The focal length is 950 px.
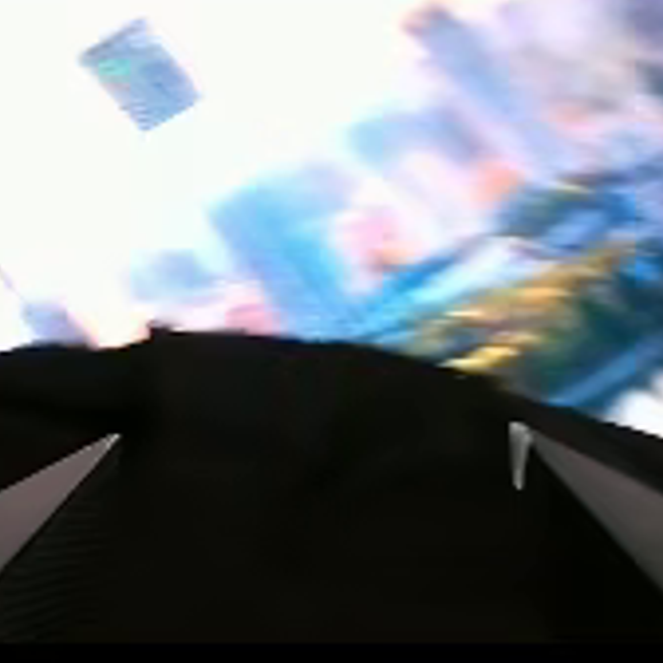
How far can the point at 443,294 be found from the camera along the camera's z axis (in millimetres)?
438

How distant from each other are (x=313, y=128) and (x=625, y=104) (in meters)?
0.155

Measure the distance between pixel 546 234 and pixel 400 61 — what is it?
109mm

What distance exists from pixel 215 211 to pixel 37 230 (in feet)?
0.262

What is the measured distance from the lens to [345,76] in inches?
17.82

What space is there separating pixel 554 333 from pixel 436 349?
0.057 metres

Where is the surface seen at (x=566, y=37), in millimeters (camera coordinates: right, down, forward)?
(116, -146, 473)

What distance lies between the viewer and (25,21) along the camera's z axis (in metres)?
0.434

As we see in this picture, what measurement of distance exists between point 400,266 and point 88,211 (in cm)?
14.4

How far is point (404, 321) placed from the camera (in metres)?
0.433

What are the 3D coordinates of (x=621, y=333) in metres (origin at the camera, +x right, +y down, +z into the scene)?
(0.135, 0.001, 0.447)

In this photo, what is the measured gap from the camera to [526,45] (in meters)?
0.470

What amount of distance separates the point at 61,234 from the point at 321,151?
0.412 feet

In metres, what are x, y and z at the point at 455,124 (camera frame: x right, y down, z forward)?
(0.059, -0.099, 0.456)

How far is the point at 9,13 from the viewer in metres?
0.434

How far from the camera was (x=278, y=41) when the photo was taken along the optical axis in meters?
0.451

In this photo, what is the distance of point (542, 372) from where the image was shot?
0.437m

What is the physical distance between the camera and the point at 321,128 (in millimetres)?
446
